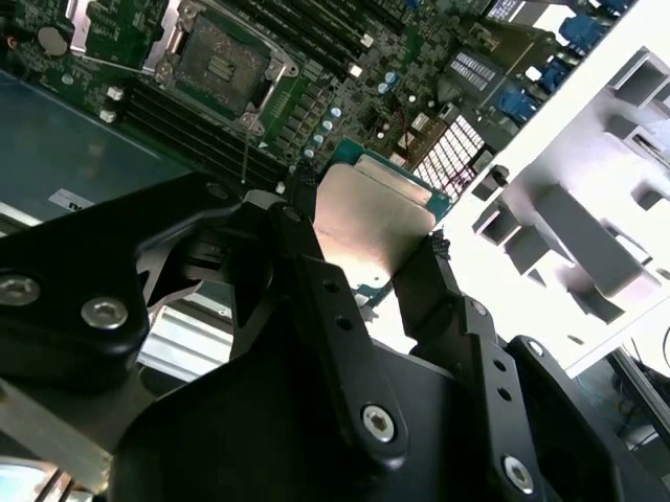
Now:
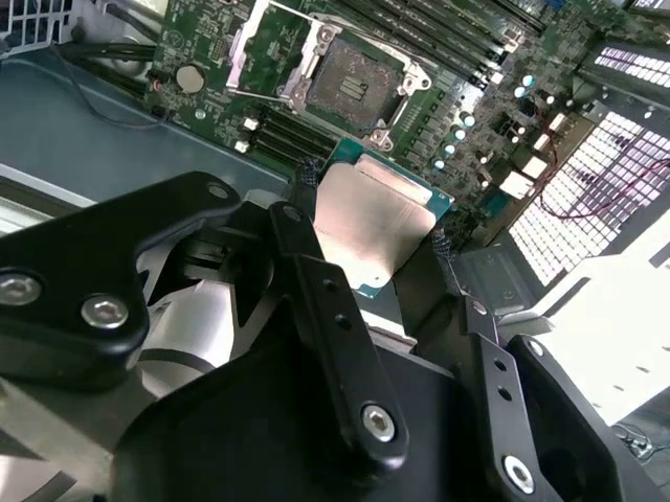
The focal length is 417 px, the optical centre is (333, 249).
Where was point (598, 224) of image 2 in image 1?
hidden
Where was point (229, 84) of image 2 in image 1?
[75, 47]
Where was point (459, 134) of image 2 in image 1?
[326, 124]
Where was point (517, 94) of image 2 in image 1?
[381, 90]
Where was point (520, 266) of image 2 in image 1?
hidden
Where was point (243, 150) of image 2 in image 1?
[108, 120]
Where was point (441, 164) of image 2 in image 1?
[310, 153]
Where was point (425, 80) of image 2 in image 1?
[293, 67]
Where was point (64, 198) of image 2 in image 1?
out of view
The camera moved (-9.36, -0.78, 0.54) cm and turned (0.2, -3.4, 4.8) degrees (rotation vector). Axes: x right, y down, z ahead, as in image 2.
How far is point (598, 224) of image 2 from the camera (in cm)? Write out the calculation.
Same point in image 1: hidden, so can't triangulate
Estimated depth ≈ 25.7 cm
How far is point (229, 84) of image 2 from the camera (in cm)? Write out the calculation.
Same point in image 1: (75, 47)
Lens distortion: small
Corrected for the turn = (75, 47) rotated by (-0.2, 3.4, -4.8) degrees = (93, 76)
Shift in x = 93 - 229 = -136 px
Pixels from centre = 93 - 333 = -240 px
Depth = (focal length × move right - pixels from centre × move ahead) / shift = (417 × (-9.36) - (-240) × 0.54) / (-136) = (-3903.12 - (-129.6)) / (-136) = -3773.52 / (-136) = 27.7 cm
